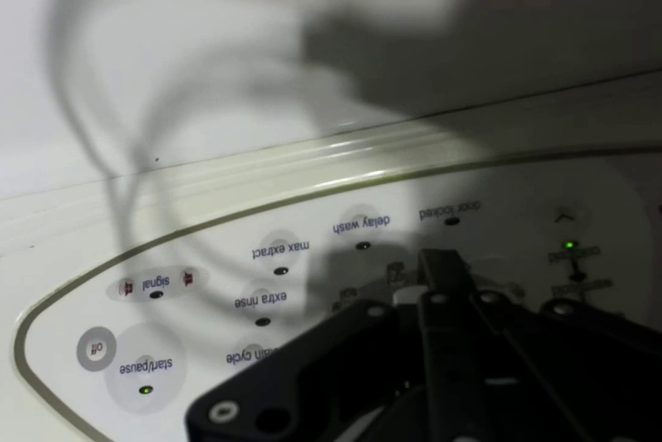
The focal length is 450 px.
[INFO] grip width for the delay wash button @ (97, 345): 1.8 cm
